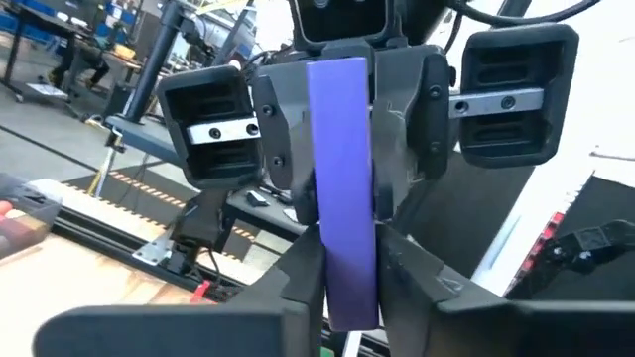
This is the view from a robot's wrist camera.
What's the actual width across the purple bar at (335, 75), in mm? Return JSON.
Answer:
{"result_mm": 14}
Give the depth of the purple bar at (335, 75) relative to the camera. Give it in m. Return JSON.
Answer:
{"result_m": 0.081}
